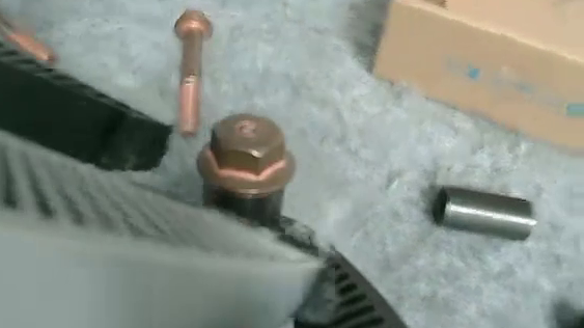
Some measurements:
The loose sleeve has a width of 1.7 cm.
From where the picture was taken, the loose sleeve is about 18.9 cm away.
